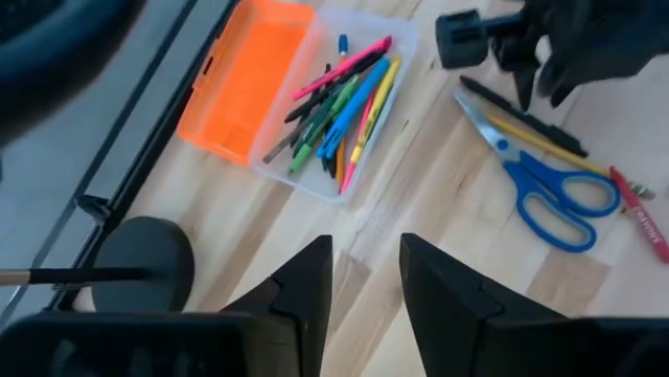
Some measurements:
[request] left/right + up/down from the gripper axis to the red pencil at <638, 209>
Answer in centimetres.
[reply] 24.8 to the right, 5.7 down
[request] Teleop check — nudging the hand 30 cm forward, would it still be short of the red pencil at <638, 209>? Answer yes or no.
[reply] no
